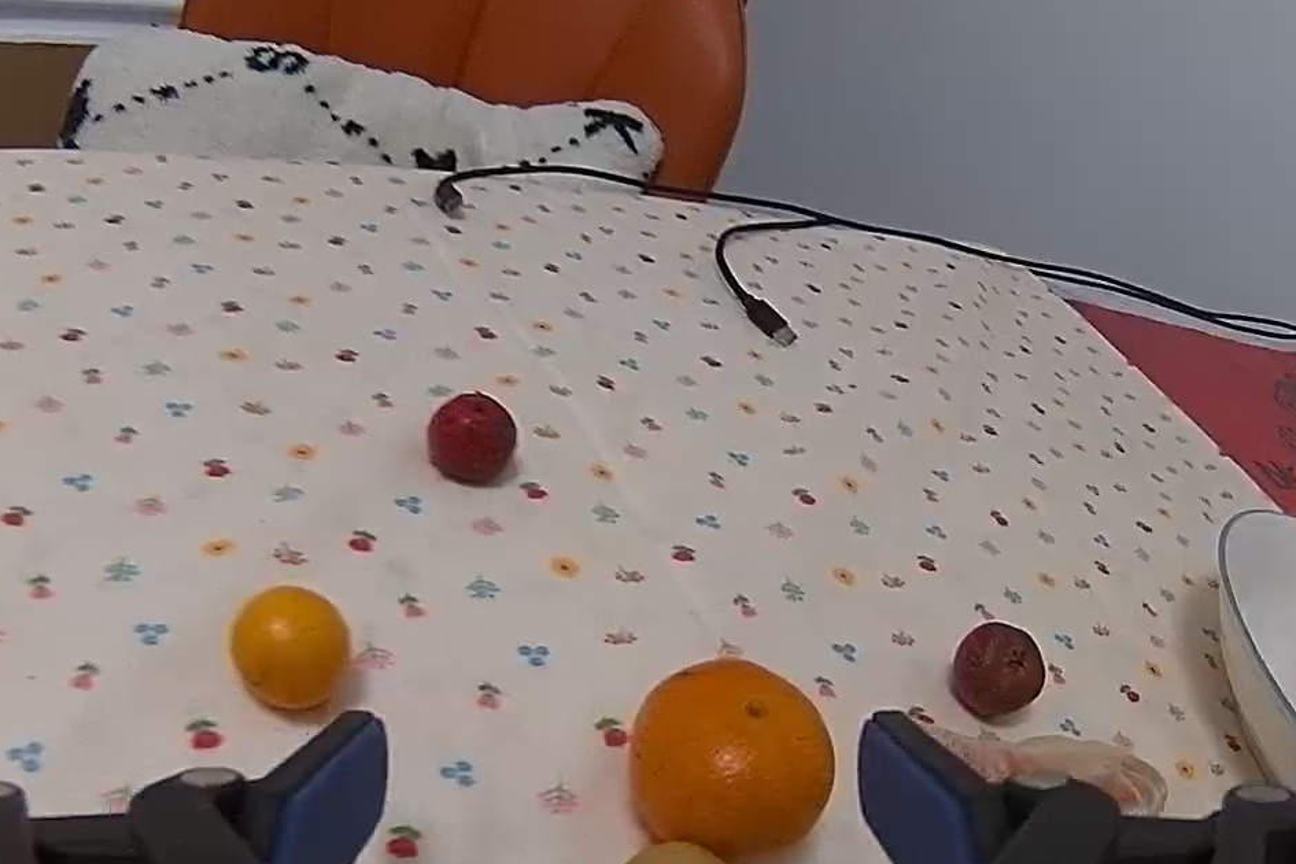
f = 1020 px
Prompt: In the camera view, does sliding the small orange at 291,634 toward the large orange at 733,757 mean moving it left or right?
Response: right

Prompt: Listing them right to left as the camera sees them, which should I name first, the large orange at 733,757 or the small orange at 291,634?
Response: the large orange

